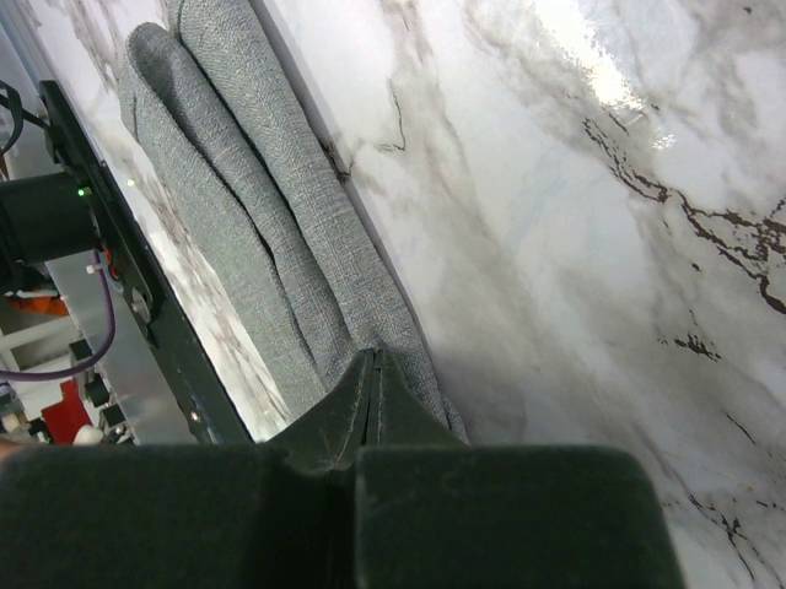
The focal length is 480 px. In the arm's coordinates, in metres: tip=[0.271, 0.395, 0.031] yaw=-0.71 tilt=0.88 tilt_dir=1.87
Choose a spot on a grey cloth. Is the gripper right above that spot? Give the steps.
Grey cloth: at (222, 107)
Going straight down, the gripper lands at: (409, 343)
Error right in the image ≈ -0.075 m
Error up in the image ≈ 0.070 m
Image right, in the arm's axes = (cos(yaw), sin(yaw)) = (cos(-0.71), sin(-0.71)) = (0.758, -0.652)
Image up, in the arm's axes = (-sin(yaw), cos(yaw)) = (0.652, 0.758)
Move = error right · image right + error up · image up = -0.075 · (0.758, -0.652) + 0.070 · (0.652, 0.758) = (-0.011, 0.102) m
New position = tip + move = (0.271, 0.395) + (-0.011, 0.102) = (0.260, 0.497) m
Length of the move = √((-0.011)² + 0.102²) = 0.103 m
Lined up (within 0.02 m)? 0.103 ≥ 0.02, so no
